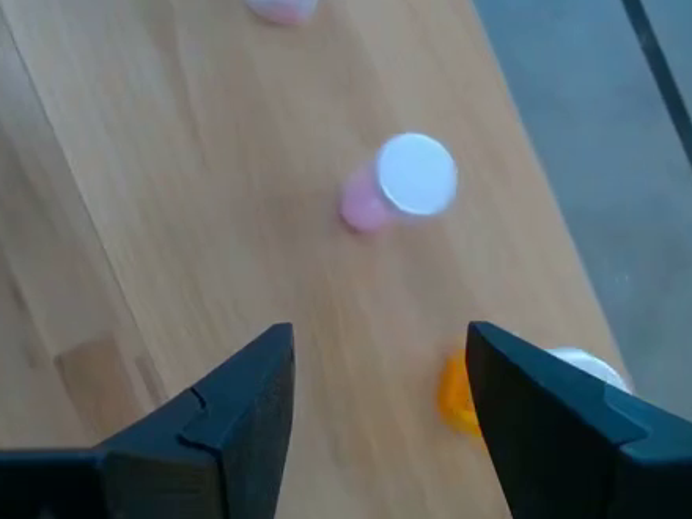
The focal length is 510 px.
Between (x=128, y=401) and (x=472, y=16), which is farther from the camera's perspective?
(x=128, y=401)

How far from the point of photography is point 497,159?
0.792 ft

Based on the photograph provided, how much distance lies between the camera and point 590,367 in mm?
167

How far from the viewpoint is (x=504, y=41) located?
141.3 centimetres

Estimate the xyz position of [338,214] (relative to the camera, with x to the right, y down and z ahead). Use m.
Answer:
(-0.003, -0.019, 0.219)

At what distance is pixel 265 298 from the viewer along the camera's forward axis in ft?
0.681

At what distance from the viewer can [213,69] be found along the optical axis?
209 millimetres

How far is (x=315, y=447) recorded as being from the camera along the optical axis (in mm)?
208

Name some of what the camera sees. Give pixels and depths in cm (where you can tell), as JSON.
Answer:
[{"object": "orange bottle", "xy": [460, 397]}, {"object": "pink bottle", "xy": [401, 183], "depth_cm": 16.1}]

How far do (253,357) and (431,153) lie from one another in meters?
0.104

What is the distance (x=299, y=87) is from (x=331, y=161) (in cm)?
3.5

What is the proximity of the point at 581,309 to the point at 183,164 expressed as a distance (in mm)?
194

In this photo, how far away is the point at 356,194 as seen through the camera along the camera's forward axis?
20.0cm

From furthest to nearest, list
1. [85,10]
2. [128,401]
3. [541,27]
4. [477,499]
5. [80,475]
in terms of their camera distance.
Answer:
[541,27] > [128,401] > [477,499] > [85,10] > [80,475]

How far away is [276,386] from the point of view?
0.267ft

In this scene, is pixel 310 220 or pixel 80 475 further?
pixel 310 220

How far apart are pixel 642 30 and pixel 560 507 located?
6.153 feet

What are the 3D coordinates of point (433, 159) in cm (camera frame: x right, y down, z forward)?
(2.8, -3.2, 16.4)
